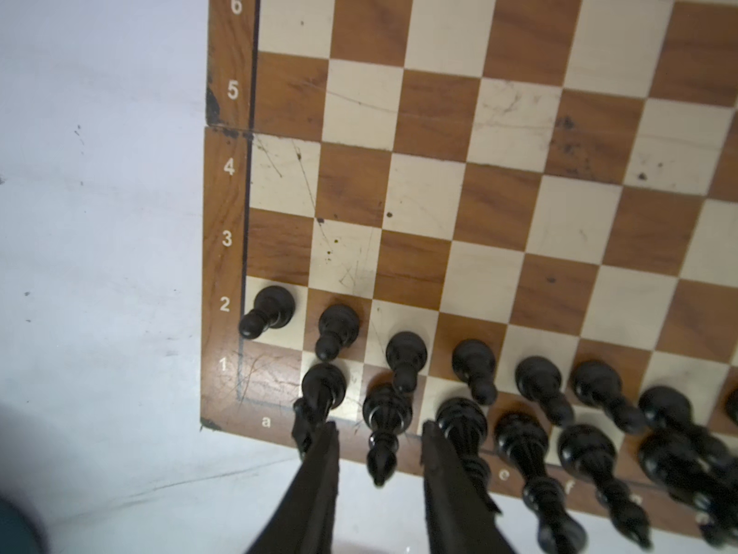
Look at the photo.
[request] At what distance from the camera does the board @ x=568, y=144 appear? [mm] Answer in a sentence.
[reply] It's about 97 millimeters away.
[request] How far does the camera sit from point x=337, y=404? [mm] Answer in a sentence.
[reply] Its depth is about 125 millimeters.
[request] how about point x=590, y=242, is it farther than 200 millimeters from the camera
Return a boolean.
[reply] False
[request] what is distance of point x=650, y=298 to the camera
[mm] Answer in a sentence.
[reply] It's 104 millimeters away.
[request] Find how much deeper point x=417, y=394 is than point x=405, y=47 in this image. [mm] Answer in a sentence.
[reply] It's 28 millimeters deeper.
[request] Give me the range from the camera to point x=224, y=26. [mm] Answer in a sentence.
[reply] That's 105 millimeters.
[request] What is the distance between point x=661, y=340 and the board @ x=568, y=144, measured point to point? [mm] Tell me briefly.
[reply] roughly 73 millimeters
